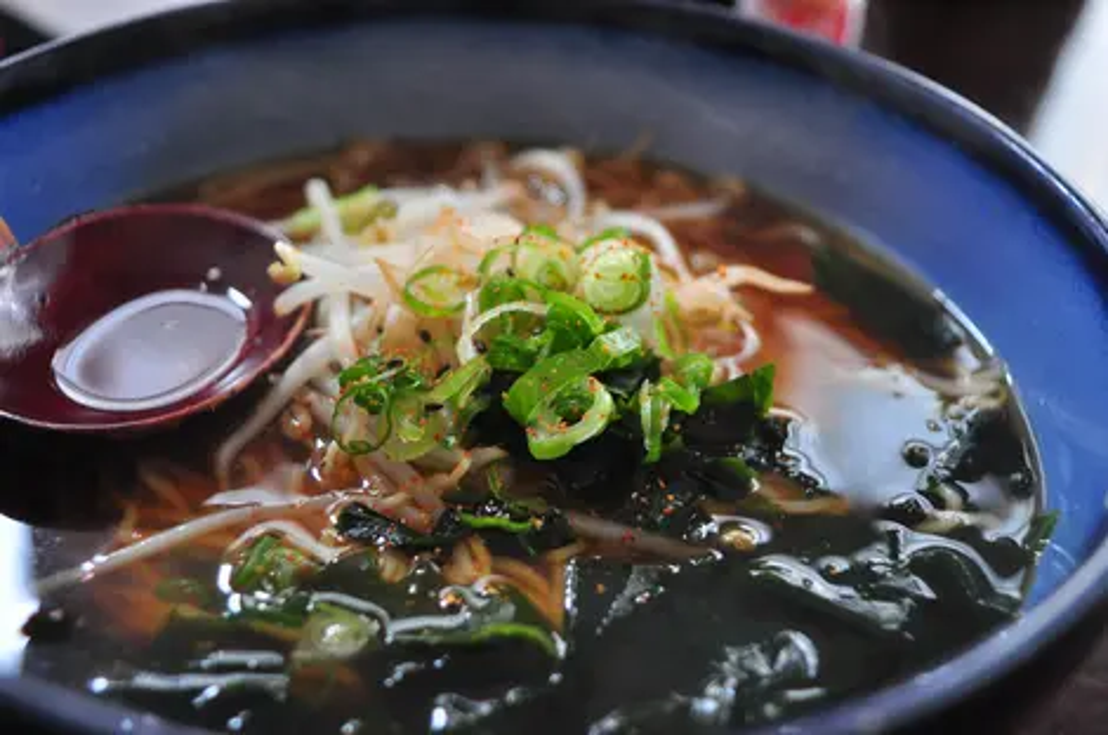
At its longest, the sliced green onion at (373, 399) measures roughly 1.7 cm.
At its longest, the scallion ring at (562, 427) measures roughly 1.6 cm.
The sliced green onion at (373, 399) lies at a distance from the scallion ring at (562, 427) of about 3.2 cm.
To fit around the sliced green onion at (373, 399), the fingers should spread 1.0 cm.
